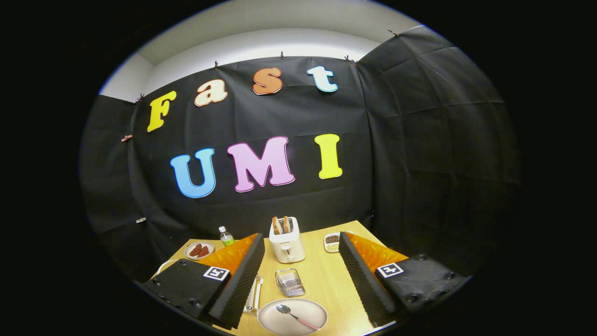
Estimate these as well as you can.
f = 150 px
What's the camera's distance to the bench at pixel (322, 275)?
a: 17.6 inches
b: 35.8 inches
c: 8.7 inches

a

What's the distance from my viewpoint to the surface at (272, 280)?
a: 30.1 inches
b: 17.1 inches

b

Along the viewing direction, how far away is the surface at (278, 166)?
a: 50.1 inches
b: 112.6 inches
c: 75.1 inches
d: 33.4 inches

d

